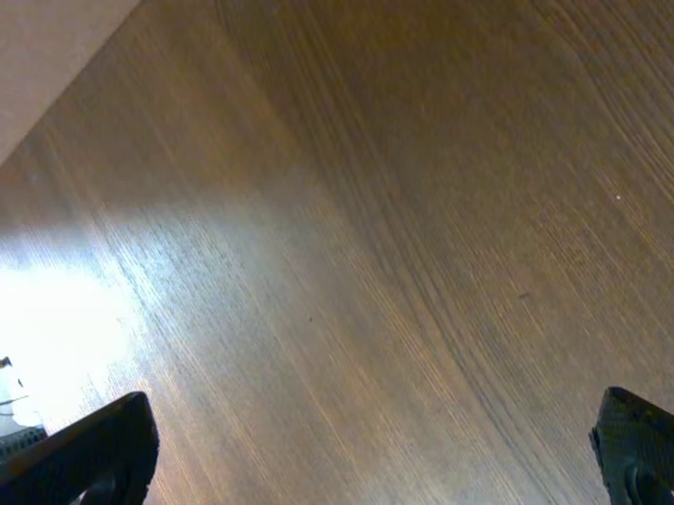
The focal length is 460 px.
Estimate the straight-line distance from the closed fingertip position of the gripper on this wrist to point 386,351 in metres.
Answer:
0.23

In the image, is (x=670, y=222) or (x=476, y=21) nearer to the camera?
(x=670, y=222)

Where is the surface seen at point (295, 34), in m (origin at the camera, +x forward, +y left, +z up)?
(0.339, 0.030, 0.161)

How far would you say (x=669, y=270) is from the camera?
24.8cm

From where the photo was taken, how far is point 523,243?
281 millimetres

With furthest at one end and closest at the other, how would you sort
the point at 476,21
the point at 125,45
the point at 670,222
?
the point at 125,45
the point at 476,21
the point at 670,222

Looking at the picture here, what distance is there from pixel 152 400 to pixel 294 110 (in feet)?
0.91

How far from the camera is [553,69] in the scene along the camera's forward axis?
0.27m

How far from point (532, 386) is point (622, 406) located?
0.22 m

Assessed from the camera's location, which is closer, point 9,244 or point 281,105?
point 281,105

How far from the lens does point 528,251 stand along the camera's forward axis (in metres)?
0.28

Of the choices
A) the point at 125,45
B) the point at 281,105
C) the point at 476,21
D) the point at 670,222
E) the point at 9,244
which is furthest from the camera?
the point at 9,244

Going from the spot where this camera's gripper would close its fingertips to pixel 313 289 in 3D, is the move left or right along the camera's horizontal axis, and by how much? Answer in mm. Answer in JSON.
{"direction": "left", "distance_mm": 25}

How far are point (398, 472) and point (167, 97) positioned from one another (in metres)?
0.34

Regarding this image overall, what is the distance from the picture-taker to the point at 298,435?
355mm

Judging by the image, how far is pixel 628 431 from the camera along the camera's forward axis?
3.08 inches

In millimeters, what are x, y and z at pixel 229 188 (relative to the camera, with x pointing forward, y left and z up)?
(369, 83, 50)

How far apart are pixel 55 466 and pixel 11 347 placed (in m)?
0.51

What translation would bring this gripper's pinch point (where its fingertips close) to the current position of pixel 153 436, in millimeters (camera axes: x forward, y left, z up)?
(6, 47, -5)

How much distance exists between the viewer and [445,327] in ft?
1.00

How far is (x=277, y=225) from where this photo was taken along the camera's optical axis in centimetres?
35.3

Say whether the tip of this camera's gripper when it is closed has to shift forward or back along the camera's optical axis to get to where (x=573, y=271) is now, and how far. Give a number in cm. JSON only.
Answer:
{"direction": "forward", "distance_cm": 17.5}

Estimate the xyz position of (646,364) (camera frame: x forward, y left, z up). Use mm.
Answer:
(255, -186, -67)

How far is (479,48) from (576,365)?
21.2 centimetres

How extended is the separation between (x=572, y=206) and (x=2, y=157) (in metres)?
0.51

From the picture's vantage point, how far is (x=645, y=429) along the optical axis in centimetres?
7.3

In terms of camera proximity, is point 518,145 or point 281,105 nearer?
point 518,145
